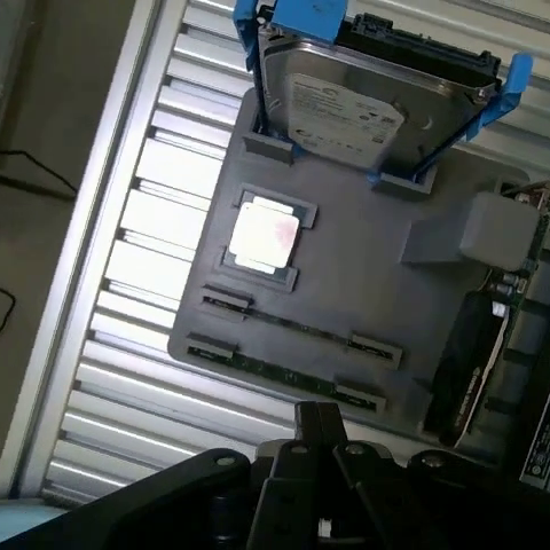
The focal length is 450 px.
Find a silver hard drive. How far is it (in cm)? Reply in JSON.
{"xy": [356, 109], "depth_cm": 22.0}
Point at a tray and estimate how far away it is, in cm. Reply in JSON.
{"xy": [375, 287], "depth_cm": 32.5}
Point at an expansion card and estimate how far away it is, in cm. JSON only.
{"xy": [478, 345], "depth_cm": 25.6}
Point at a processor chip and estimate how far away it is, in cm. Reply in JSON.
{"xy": [265, 235], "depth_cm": 31.3}
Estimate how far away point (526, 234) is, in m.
0.187
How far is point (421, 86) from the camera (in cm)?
18.1
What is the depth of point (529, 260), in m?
0.251
